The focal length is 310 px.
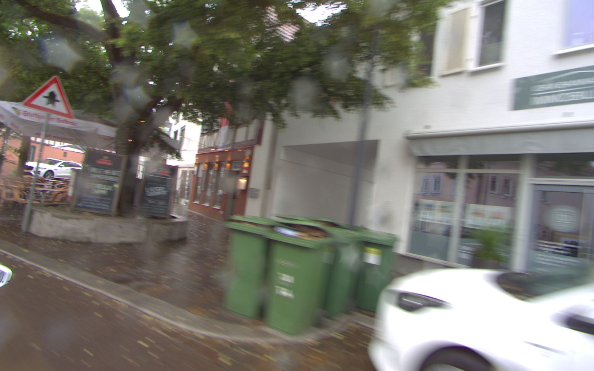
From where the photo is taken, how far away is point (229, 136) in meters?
13.0

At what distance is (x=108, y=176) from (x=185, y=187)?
13.3 m

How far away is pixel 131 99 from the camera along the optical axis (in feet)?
24.3

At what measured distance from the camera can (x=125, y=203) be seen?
736cm

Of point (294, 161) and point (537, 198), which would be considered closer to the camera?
point (537, 198)

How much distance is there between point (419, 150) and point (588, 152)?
2786 millimetres

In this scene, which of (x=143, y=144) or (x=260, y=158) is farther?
(x=260, y=158)

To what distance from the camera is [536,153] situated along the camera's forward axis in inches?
210

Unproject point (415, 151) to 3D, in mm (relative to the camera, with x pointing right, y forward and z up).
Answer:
(2640, 6912, 924)

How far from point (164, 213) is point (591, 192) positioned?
8.44 meters

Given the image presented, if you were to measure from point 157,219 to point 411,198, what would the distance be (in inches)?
246

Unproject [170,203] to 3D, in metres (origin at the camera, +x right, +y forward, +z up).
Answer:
(-3.20, 7.60, -0.23)

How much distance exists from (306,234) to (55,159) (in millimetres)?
27785

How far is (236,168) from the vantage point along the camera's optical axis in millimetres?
12141

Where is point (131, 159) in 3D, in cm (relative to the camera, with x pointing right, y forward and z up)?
(-405, 741, 82)

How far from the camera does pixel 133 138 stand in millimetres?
7378

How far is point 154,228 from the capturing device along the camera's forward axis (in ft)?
21.6

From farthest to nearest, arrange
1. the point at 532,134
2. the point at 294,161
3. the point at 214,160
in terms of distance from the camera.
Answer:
1. the point at 214,160
2. the point at 294,161
3. the point at 532,134

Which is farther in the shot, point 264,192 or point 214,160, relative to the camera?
point 214,160

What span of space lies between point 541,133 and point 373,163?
6.37m

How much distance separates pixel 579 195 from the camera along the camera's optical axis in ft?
16.7

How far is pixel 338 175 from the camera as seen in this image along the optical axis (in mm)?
12614

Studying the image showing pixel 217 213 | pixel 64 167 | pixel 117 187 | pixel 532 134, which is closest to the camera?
pixel 532 134
